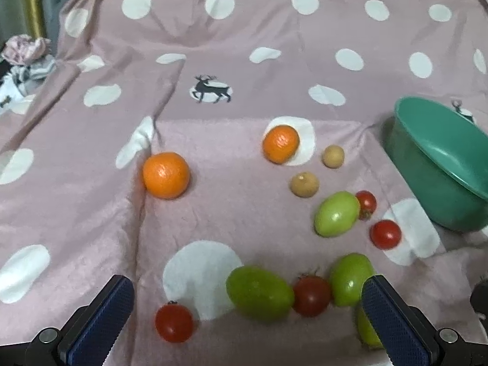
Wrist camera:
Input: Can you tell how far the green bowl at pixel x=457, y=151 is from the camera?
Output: Estimated at 335 mm.
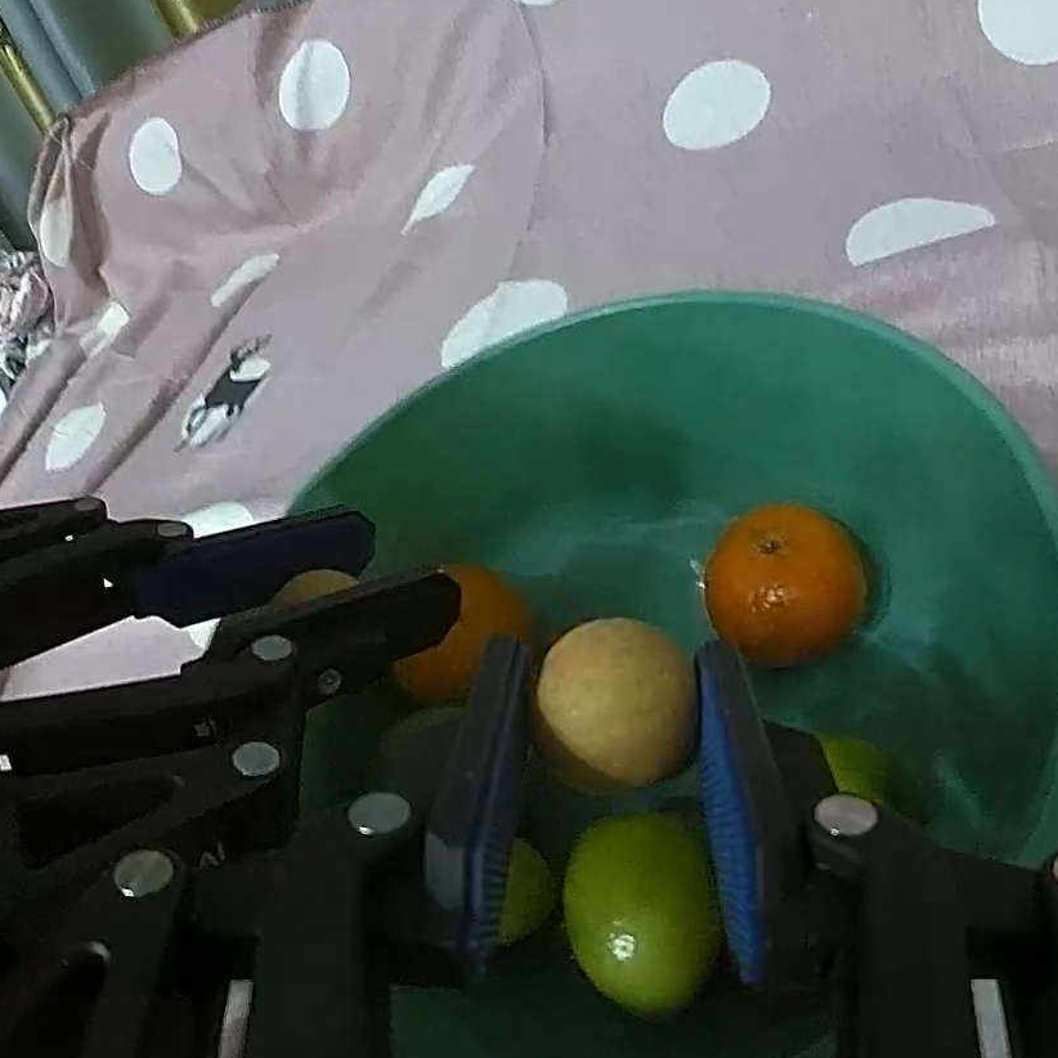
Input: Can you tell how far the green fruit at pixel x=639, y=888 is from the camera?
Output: Estimated at 153 mm.
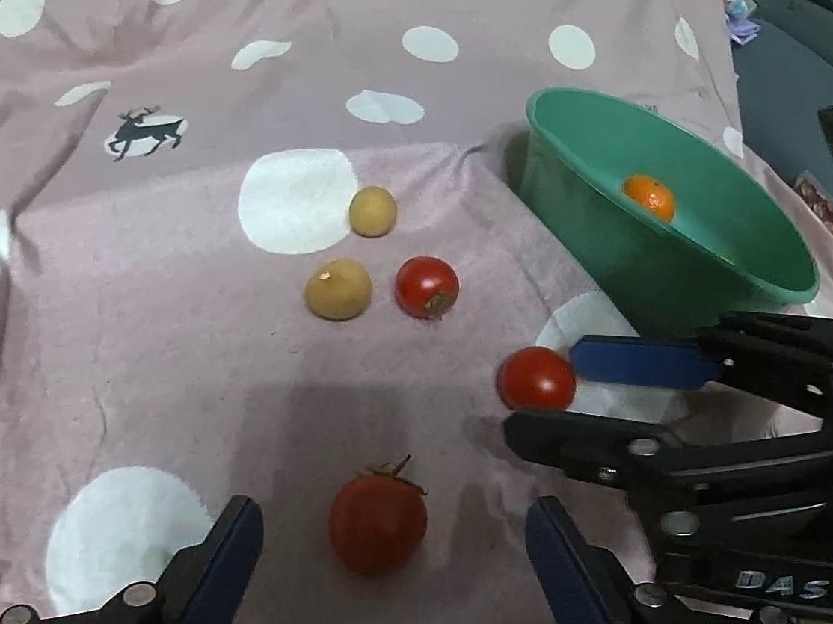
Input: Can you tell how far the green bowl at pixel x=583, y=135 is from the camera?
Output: Estimated at 276 mm.
